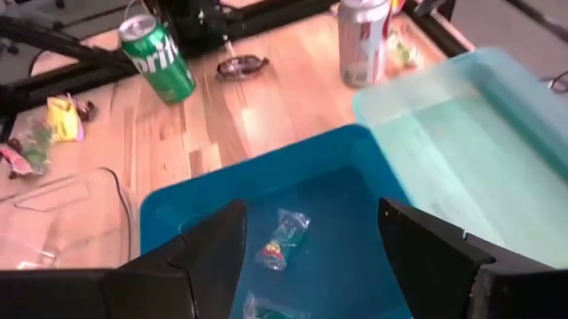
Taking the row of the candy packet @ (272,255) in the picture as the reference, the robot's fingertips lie above it.
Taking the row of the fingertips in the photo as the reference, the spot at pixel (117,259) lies below it.
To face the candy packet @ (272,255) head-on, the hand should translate 2.9 cm to the left and 15.3 cm down.
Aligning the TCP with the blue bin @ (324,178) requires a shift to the right.
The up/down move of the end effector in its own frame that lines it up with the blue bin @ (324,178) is 9.1 cm down.
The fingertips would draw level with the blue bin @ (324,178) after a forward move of 22.8 cm.
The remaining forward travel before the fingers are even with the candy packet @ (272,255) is 16.1 cm.
